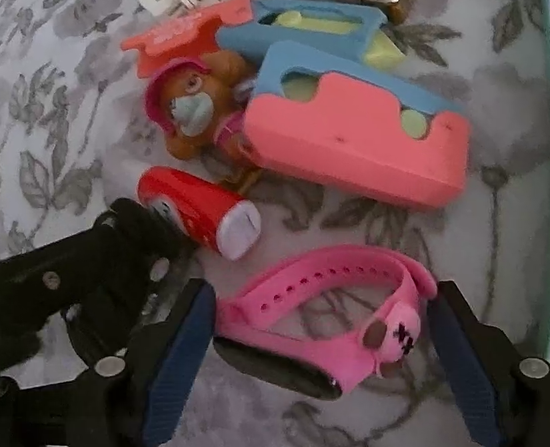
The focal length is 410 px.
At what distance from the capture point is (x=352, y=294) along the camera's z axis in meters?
0.139

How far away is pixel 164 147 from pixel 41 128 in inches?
4.83

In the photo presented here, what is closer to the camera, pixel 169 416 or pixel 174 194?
pixel 169 416

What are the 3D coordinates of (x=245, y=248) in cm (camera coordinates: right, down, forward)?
(-1.1, 0.9, 15.1)

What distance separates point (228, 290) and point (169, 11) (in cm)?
14.3

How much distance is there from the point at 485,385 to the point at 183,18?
18.7 cm

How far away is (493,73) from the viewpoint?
133mm

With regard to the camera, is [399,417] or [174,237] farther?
[174,237]

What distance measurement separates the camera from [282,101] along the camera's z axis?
0.111 metres

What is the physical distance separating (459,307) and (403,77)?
0.095 meters

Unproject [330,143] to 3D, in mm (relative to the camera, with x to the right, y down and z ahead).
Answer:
(15, -22, 111)

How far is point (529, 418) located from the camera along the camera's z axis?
0.061m

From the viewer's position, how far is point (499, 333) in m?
0.083

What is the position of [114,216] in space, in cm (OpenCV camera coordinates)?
(-6.1, -0.2, 14.7)

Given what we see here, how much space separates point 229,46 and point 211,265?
0.091 m

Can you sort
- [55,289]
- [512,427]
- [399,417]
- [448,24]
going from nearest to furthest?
[512,427], [55,289], [399,417], [448,24]

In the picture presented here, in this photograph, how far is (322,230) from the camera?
0.148m

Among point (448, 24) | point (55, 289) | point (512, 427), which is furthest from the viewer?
point (448, 24)

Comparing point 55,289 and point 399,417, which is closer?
point 55,289

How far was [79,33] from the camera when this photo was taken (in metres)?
0.248

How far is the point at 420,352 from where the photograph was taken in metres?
0.125

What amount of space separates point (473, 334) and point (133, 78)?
20.9 cm

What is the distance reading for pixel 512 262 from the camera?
0.390 ft
